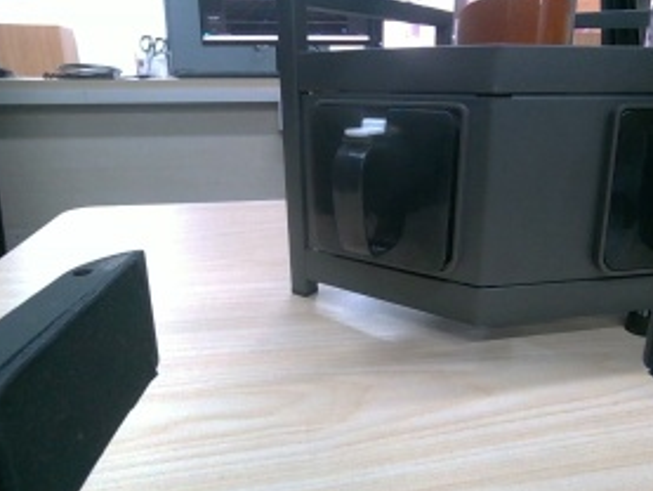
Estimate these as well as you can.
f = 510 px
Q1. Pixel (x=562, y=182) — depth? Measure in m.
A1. 0.195

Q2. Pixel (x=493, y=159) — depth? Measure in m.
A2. 0.186

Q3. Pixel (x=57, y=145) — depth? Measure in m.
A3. 1.529

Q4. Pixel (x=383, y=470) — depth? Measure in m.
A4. 0.146

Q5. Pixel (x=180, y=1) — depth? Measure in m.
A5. 1.789

